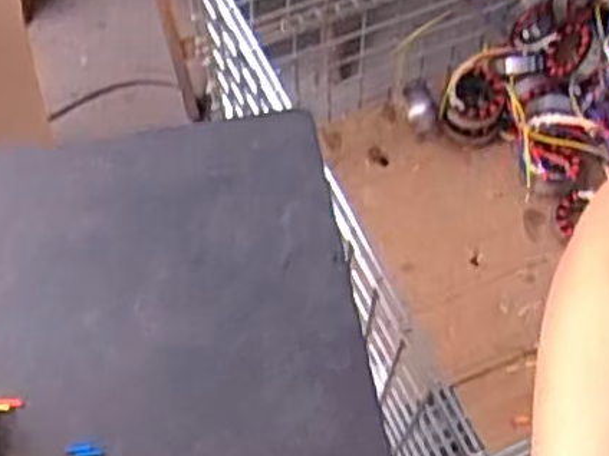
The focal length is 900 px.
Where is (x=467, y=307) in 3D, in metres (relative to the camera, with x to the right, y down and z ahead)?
(0.228, 0.111, 1.252)

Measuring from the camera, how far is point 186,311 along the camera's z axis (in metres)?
0.573

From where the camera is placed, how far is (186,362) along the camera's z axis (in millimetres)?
558

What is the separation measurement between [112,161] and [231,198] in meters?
0.085

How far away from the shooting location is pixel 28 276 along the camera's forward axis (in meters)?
0.582

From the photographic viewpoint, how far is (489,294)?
1.259m

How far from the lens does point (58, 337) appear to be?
0.565m

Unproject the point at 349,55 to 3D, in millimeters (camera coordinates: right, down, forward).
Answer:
(61, -233, 1228)

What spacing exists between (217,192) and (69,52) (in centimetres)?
102.7

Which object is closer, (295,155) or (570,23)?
(295,155)

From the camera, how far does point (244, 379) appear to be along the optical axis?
0.554 meters

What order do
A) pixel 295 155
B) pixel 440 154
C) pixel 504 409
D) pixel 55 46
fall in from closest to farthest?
1. pixel 295 155
2. pixel 504 409
3. pixel 440 154
4. pixel 55 46

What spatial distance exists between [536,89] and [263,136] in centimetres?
74.3

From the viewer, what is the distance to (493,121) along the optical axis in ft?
4.264

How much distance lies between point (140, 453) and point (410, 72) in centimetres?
90.6

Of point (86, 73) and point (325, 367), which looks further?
point (86, 73)

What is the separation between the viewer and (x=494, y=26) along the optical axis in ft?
4.284

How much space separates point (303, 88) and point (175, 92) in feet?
1.212

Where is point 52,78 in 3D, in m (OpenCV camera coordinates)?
(-0.415, -0.247, 1.520)

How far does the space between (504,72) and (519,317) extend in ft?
1.173

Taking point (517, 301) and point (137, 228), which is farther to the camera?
point (517, 301)

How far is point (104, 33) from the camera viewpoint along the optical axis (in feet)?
5.136

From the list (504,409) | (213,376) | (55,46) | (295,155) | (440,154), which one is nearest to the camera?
(213,376)
